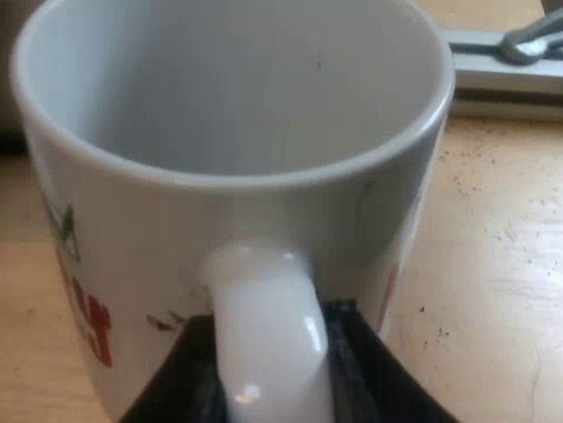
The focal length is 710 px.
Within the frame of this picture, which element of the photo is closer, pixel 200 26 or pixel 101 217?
pixel 101 217

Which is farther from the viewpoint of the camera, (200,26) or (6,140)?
(6,140)

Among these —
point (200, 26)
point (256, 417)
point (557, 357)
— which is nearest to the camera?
point (256, 417)

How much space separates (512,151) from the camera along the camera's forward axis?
1.178 ft

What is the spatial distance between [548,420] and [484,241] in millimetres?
83

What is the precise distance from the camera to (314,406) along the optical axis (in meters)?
0.092

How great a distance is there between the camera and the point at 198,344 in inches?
3.72

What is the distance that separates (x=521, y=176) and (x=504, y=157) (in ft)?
0.046

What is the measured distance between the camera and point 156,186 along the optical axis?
113 millimetres

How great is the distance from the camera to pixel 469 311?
30.0 cm

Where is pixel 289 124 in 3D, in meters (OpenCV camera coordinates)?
(0.002, -0.023, 0.185)

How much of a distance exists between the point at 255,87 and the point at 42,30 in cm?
5.5

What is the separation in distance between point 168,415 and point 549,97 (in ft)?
1.070

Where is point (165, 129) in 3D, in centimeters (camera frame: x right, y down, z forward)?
(-3.0, -2.1, 18.1)

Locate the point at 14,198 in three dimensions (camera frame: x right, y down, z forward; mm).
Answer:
(-120, -6, 317)

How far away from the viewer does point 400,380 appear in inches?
3.35

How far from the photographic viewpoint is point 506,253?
31.9 cm

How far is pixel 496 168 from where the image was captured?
351mm

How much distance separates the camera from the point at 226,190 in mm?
113

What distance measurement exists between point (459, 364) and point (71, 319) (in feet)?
0.511

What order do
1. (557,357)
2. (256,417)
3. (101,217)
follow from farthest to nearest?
(557,357)
(101,217)
(256,417)

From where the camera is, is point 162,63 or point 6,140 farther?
point 6,140

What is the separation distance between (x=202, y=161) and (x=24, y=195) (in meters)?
0.161
